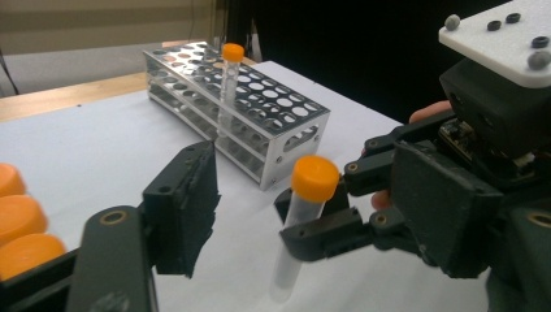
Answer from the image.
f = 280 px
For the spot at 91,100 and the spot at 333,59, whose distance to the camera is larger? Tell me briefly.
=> The spot at 333,59 sits farther back.
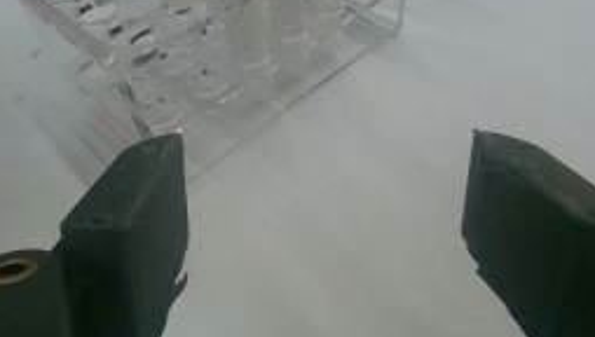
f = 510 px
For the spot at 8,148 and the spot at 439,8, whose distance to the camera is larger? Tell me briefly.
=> The spot at 439,8 sits farther back.
